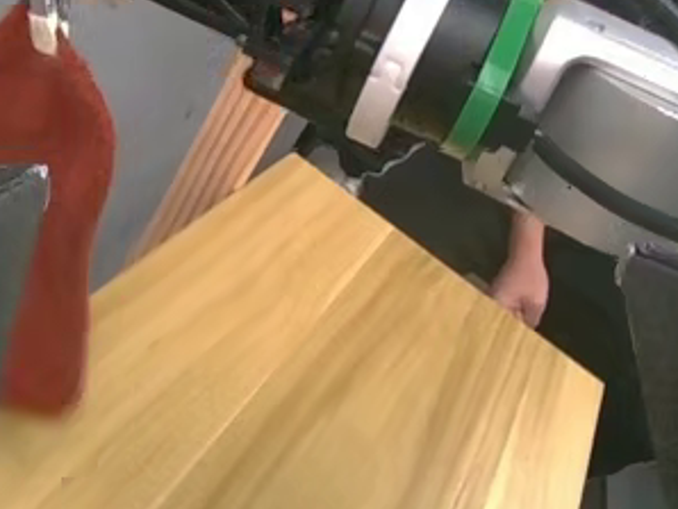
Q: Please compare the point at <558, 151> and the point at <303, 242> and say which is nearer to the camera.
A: the point at <558, 151>
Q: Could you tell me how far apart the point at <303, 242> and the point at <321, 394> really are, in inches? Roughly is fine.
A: 6 inches
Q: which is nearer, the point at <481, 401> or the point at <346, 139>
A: the point at <346, 139>
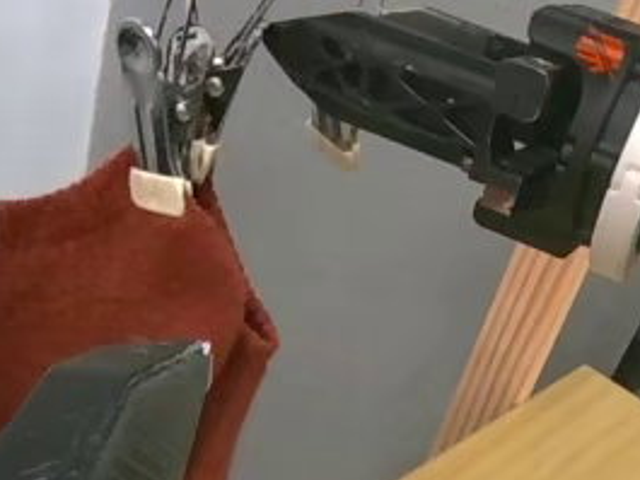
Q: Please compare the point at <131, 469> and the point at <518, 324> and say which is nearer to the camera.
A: the point at <131, 469>
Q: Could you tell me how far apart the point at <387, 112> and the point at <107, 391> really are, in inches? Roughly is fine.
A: 7 inches
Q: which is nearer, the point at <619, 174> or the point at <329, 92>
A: the point at <619, 174>
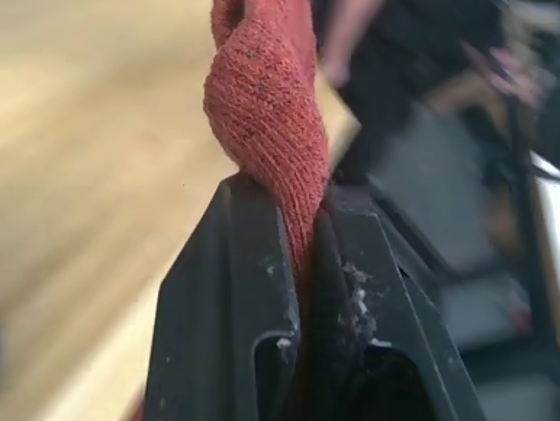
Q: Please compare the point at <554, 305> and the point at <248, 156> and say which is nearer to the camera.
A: the point at <248, 156>
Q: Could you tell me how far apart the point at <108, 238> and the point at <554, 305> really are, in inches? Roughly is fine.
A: 28 inches
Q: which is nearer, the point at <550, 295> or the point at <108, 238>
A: the point at <108, 238>
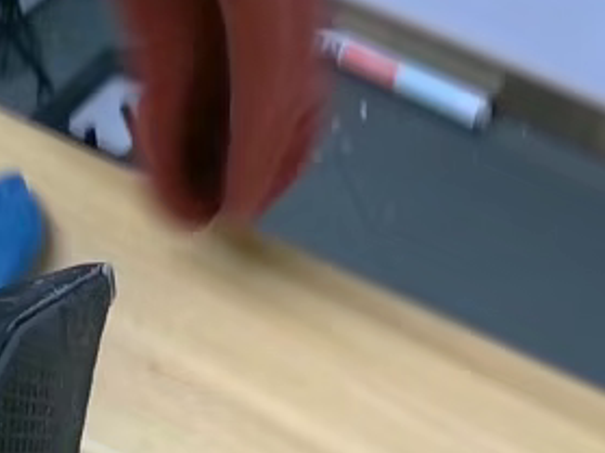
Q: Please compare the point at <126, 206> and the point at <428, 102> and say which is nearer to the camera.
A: the point at <126, 206>
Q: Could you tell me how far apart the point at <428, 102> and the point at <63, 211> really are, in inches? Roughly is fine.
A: 31 inches
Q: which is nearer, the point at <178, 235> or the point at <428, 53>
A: the point at <178, 235>
